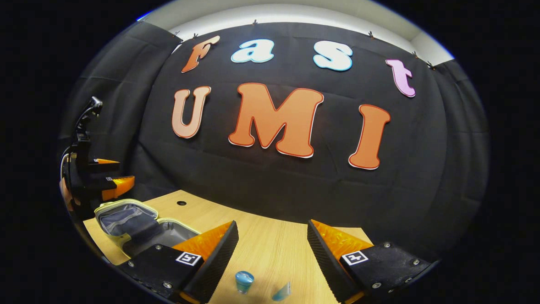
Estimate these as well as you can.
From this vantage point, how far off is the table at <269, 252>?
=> 41.7cm
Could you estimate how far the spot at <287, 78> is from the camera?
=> 55.1cm
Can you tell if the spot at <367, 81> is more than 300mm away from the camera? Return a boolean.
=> true
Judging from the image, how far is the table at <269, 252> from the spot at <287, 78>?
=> 78.2cm
